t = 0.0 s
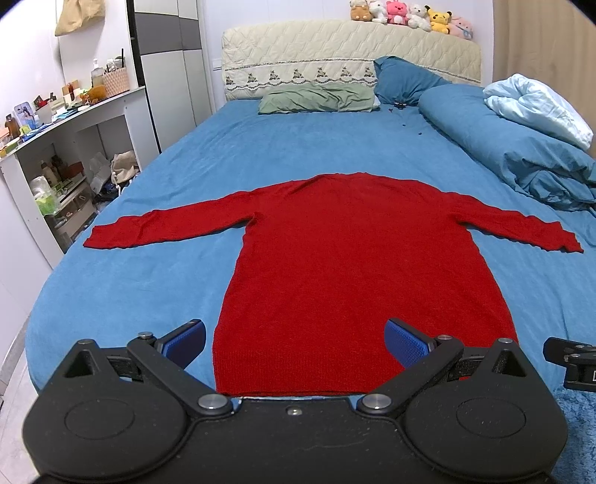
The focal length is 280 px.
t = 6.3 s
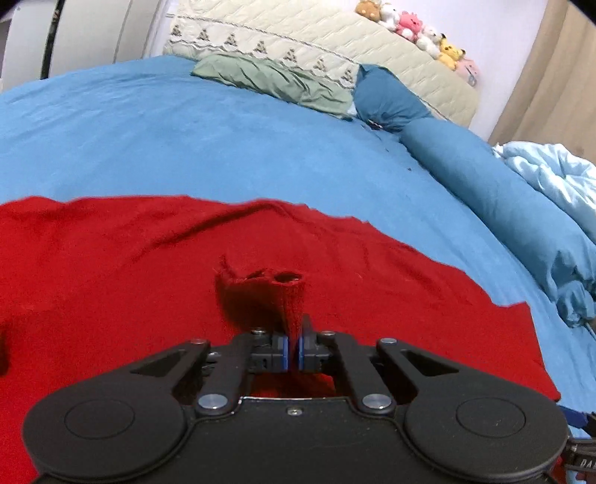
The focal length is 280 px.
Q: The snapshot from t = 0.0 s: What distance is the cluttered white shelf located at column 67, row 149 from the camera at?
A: about 92.6 cm
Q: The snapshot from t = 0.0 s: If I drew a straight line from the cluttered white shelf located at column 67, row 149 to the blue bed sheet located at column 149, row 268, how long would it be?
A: about 110.4 cm
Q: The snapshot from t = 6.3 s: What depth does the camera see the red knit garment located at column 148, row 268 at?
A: about 15.8 cm
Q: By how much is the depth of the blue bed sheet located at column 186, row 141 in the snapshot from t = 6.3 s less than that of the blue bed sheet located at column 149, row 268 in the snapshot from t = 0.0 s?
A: 12.6 cm
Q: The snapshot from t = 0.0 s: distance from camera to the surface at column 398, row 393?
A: about 6.3 cm
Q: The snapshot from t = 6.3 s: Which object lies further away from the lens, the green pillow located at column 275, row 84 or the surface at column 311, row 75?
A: the surface at column 311, row 75
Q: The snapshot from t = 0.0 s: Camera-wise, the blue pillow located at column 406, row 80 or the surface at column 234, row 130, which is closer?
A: the surface at column 234, row 130
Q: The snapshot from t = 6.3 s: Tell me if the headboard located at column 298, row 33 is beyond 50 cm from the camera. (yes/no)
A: yes
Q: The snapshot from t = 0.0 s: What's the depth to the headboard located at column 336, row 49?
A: about 136.3 cm
